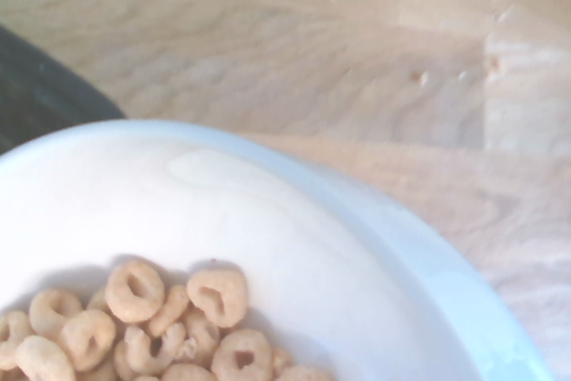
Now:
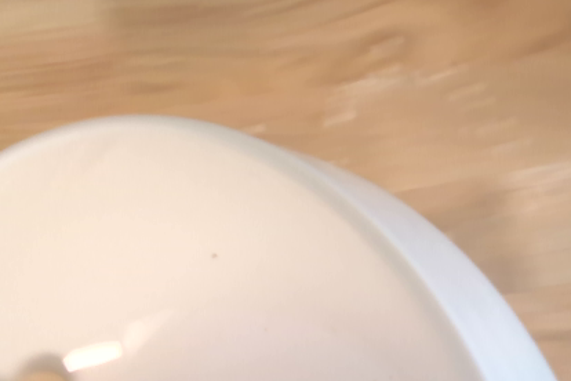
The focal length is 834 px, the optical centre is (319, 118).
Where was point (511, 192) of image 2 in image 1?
[484, 58]
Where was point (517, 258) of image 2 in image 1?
[475, 118]
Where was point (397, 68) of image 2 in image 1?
out of view
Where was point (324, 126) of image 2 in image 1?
out of view
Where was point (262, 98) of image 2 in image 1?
out of view
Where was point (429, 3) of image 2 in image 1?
out of view
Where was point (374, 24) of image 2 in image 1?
out of view
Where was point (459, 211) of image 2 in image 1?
[441, 60]
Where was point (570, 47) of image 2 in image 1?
out of view
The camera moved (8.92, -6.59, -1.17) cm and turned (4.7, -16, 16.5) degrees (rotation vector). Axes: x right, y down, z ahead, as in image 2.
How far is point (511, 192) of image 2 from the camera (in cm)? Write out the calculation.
In image 1: (484, 58)
Lens distortion: small
Corrected for the turn = (484, 58) rotated by (-4.7, 16, -16.5) degrees = (725, 39)
Disparity in x = 725 - 511 = 214 px
Pixels from centre = 725 - 319 = 406 px
Depth = (focal length × move right - pixels from centre × move ahead) / disparity = (834 × 8.92 - 406 × (-1.17)) / 214 = (7439.28 - (-475.02)) / 214 = 7914.3 / 214 = 37.0 cm
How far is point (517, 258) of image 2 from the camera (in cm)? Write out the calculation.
In image 1: (475, 118)
Lens distortion: small
Corrected for the turn = (475, 118) rotated by (-4.7, 16, -16.5) degrees = (737, 105)
Disparity in x = 737 - 517 = 220 px
Pixels from centre = 737 - 319 = 418 px
Depth = (focal length × move right - pixels from centre × move ahead) / disparity = (834 × 8.92 - 418 × (-1.17)) / 220 = (7439.28 - (-489.06)) / 220 = 7928.34 / 220 = 36.0 cm
